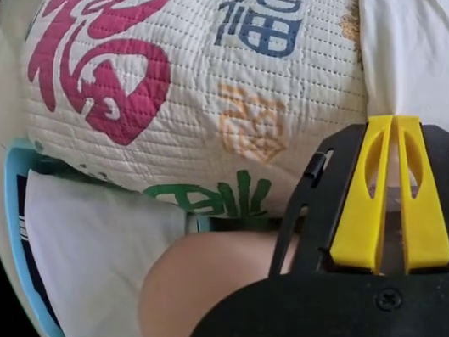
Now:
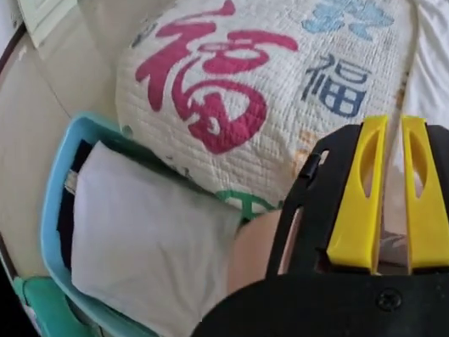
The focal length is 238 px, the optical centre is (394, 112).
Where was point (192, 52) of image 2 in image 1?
[76, 18]
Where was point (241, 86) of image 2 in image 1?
[135, 43]
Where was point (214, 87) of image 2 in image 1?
[103, 54]
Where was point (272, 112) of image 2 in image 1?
[178, 69]
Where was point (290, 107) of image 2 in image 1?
[201, 57]
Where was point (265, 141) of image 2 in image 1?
[176, 111]
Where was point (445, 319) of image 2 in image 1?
on the gripper
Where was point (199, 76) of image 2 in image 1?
[85, 47]
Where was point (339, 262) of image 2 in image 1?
on the gripper
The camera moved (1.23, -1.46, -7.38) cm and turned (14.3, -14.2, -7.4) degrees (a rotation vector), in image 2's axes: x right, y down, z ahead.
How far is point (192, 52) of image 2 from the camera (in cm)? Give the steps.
Match in image 1: (76, 18)
Lens distortion: too large to triangulate
Estimated depth ~ 24.8 cm
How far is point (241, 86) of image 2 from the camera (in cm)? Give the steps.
Match in image 1: (135, 43)
Lens distortion: too large to triangulate
Estimated depth ~ 27.0 cm
